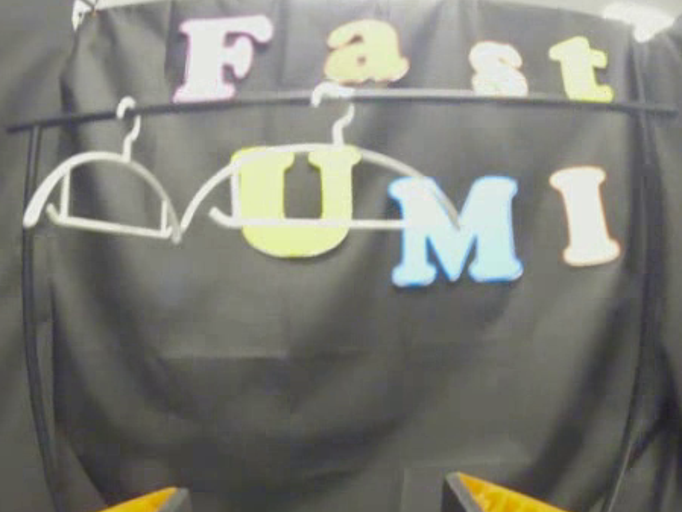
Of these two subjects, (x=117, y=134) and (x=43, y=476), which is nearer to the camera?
(x=43, y=476)

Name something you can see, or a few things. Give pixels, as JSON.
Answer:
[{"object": "black clothes rail", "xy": [348, 97]}]

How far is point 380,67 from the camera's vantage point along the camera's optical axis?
136.1 centimetres

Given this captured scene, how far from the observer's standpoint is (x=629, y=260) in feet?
3.991

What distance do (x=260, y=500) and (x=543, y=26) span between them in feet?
5.975

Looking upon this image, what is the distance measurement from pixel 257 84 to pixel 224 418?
1.085 meters

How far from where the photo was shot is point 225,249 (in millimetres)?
1234

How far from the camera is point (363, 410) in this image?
1213 mm

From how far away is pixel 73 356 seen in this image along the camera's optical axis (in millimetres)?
1176

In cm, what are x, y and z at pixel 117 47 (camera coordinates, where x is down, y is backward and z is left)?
(-76.3, -131.5, 71.5)

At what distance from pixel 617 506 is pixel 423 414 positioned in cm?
82.4

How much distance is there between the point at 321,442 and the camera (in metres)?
1.198

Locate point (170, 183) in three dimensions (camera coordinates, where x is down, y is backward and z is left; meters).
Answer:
(-0.228, -1.269, 0.469)

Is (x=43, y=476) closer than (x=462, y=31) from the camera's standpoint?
Yes

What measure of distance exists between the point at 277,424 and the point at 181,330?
0.377 metres

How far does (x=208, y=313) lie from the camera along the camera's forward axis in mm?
1213

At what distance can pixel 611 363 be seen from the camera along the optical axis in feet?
3.994
